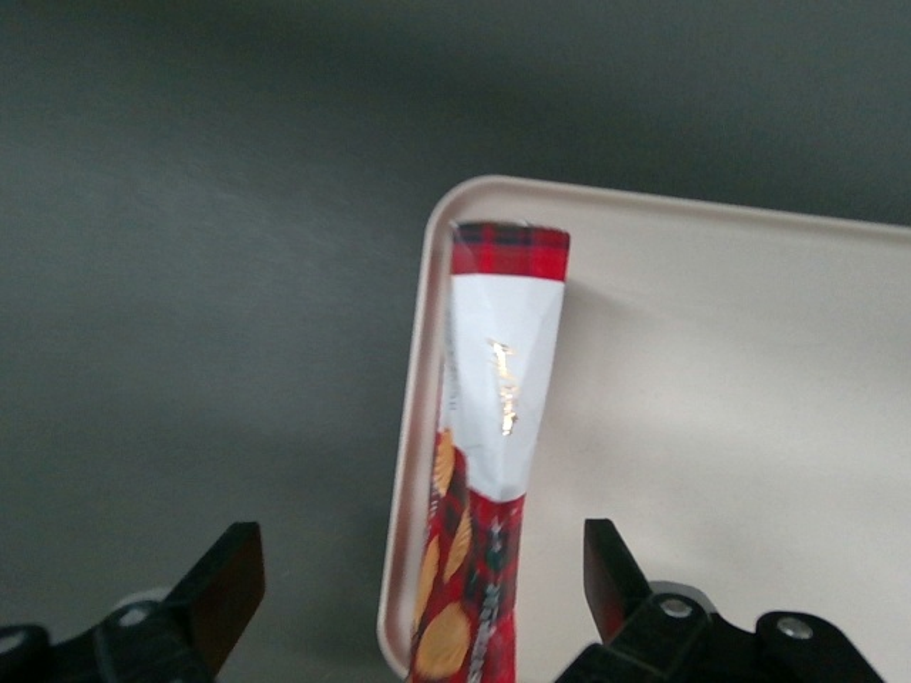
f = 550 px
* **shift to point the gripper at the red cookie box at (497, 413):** 1 inch right and 1 inch up.
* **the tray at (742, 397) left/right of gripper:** Right.
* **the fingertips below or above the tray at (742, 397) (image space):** Below.
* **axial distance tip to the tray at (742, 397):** 5 inches.
